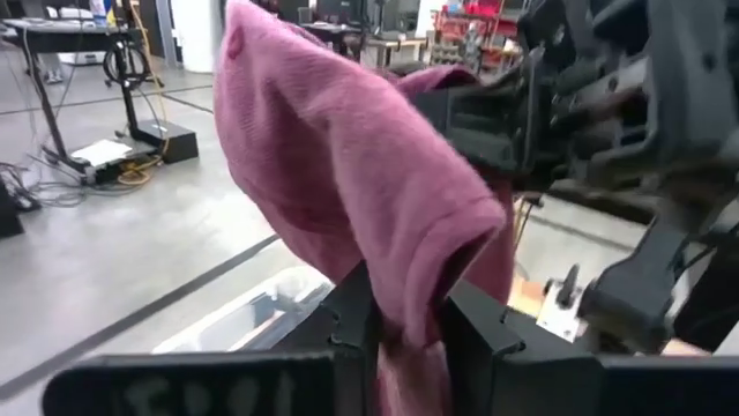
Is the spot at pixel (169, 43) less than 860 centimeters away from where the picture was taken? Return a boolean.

True

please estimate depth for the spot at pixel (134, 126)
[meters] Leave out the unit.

3.11

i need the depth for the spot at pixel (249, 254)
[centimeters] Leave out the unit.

215

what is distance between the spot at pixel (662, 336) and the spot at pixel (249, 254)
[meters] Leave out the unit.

2.03

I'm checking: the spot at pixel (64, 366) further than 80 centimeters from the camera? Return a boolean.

True

